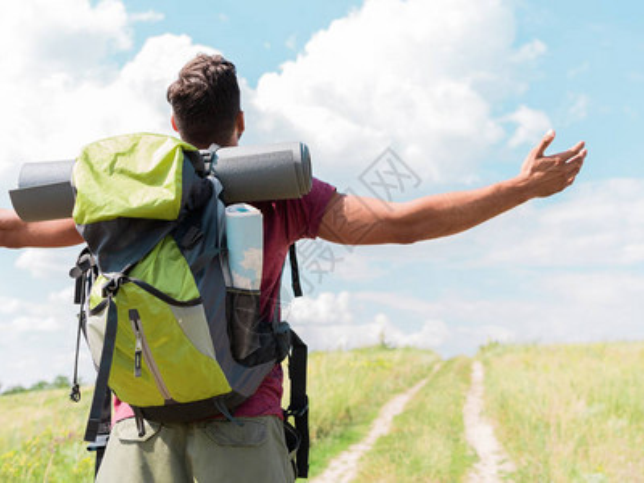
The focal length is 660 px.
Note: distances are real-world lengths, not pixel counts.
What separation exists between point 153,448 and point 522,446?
7.49 m

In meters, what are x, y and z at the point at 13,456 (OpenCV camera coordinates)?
(-2.86, 1.99, 6.15)

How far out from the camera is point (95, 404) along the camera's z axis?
2565mm

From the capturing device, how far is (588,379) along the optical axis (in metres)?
13.3

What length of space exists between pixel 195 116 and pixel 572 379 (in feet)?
41.0

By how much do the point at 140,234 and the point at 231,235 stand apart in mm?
326

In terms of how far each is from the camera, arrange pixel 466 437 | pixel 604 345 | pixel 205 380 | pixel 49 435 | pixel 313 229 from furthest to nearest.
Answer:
pixel 604 345
pixel 466 437
pixel 49 435
pixel 313 229
pixel 205 380

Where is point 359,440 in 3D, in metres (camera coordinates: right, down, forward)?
(0.58, 3.03, 10.04)

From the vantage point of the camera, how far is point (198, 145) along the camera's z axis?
291 centimetres

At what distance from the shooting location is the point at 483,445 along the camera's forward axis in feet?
32.3

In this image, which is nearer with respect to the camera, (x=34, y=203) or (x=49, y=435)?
(x=34, y=203)

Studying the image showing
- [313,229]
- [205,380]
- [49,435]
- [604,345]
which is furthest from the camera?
[604,345]

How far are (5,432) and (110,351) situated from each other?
27.4 feet

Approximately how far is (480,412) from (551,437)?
402 cm

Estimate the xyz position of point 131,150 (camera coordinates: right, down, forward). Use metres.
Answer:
(-0.74, -0.35, 2.56)

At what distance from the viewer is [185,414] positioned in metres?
2.49

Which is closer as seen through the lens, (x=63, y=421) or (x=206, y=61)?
(x=206, y=61)

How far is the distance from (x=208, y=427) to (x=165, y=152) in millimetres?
1049

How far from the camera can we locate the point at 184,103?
2.86 meters

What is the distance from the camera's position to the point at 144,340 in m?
2.34

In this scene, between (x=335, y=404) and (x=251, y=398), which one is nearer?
(x=251, y=398)

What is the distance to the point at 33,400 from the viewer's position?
828 inches

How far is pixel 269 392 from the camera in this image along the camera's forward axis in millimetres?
2629
